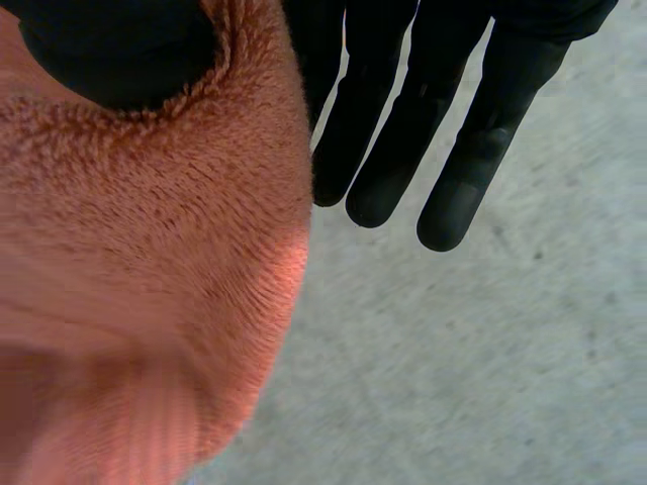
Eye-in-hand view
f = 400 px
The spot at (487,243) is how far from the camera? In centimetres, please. The camera is 54.6 centimeters from the spot at (487,243).
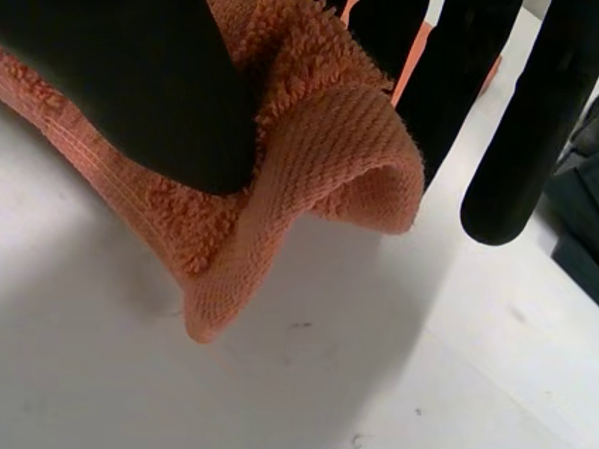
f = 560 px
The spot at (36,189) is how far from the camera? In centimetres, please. The camera is 14.6 centimeters from the spot at (36,189).
